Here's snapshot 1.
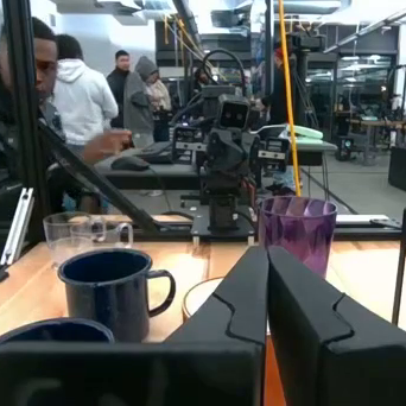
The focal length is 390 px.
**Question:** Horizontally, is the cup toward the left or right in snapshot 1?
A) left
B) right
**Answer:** B)

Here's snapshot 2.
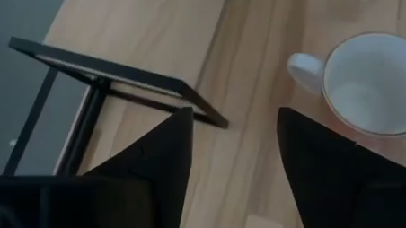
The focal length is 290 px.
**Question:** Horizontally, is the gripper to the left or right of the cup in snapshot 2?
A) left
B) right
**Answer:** A)

